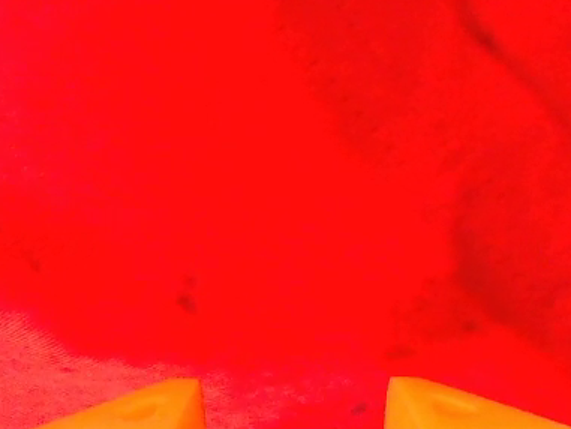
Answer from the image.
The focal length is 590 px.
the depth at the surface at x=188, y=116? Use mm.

around 92 millimetres

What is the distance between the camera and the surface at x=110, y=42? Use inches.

around 3.5 inches

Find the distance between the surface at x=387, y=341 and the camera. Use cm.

around 10.4 centimetres

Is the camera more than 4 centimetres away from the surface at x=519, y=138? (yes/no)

yes

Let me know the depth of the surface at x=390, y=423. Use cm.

around 9.0 centimetres

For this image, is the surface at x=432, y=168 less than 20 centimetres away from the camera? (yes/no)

yes

